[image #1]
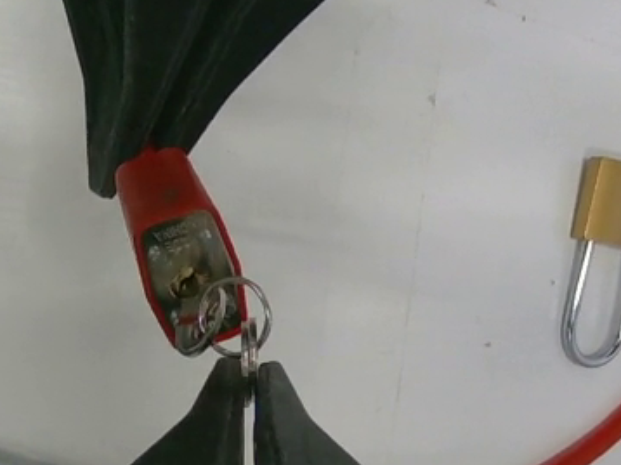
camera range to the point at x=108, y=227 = 25.8 cm
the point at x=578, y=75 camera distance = 38.7 cm
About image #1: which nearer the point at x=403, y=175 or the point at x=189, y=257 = the point at x=189, y=257
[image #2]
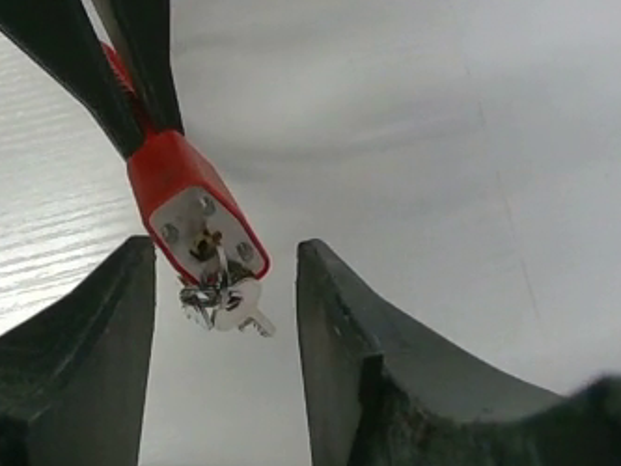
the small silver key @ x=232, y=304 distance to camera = 16.8 cm
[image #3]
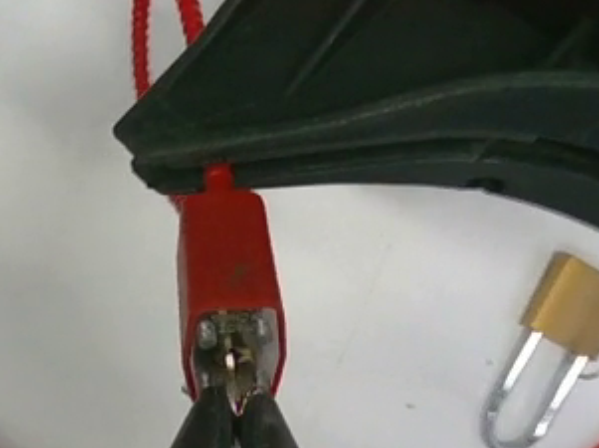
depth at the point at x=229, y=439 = 11.4 cm
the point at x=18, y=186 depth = 27.9 cm
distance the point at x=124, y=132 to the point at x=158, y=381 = 18.0 cm
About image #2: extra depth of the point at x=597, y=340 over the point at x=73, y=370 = 24.1 cm
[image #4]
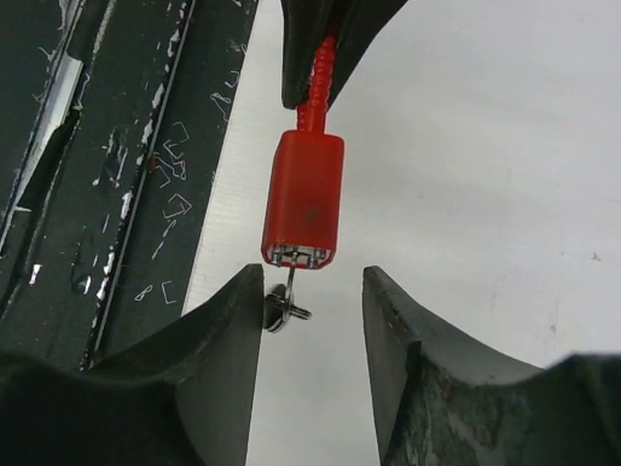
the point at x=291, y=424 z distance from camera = 27.3 cm
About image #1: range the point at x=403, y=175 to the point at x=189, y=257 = 21.1 cm
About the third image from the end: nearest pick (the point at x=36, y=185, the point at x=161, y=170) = the point at x=161, y=170
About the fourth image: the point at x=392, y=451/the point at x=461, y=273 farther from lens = the point at x=461, y=273
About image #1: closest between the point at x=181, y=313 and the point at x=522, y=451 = the point at x=181, y=313
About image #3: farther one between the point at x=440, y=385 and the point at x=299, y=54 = the point at x=440, y=385
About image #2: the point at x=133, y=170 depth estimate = 17.8 cm
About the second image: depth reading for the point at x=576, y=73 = 32.1 cm
